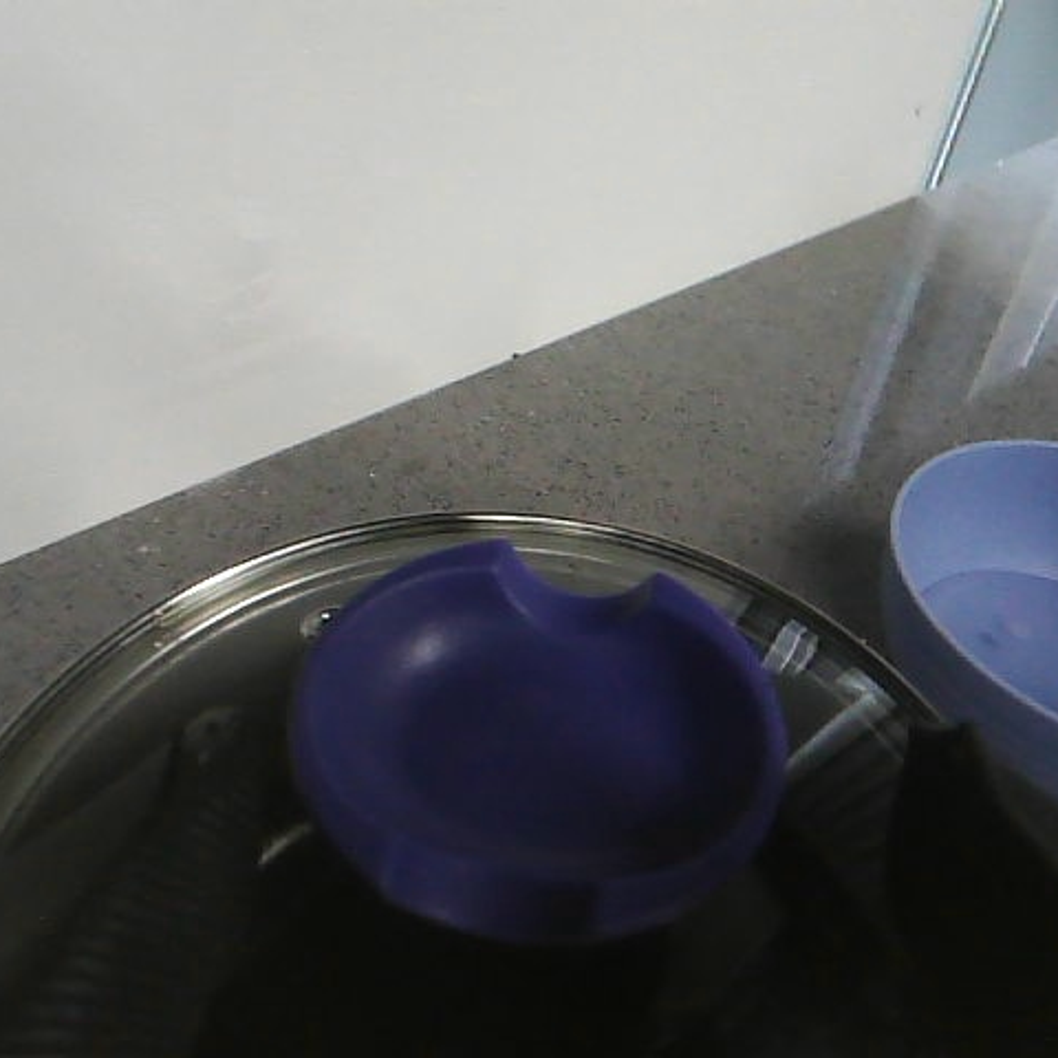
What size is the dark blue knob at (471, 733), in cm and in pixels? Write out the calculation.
Real span ≈ 6.0 cm
Opposite edges: (297, 695), (779, 801)
Span in pixels = √((779 − 297)² + (801 − 695)²) = 494 px
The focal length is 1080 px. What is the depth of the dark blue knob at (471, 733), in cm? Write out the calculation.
Distance from the camera = focal length × real span ÷ span in pixels = 1080 × 6.0 ÷ 494 = 13.1 cm
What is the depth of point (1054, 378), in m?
0.581
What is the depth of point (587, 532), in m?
0.228
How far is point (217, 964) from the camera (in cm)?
9.3
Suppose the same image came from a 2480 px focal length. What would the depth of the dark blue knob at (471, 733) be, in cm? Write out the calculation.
Distance from the camera = focal length × real span ÷ span in pixels = 2480 × 6.0 ÷ 494 = 30.1 cm
